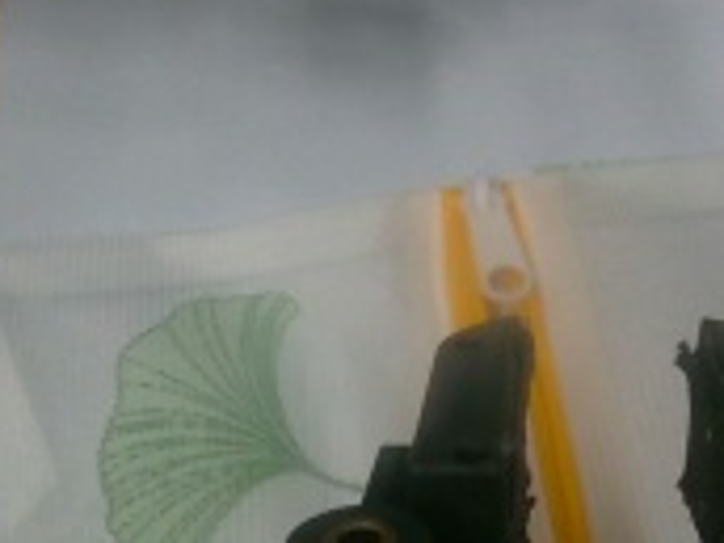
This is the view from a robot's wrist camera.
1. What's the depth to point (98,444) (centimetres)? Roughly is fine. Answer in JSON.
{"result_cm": 16}
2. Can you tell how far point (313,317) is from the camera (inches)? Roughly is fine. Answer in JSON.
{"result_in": 6}
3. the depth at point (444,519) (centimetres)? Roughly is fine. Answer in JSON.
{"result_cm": 7}
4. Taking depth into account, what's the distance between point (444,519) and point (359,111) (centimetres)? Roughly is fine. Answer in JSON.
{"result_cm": 13}
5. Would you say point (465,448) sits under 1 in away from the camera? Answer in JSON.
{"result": false}
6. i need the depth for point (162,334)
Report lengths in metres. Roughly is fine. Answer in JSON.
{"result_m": 0.16}
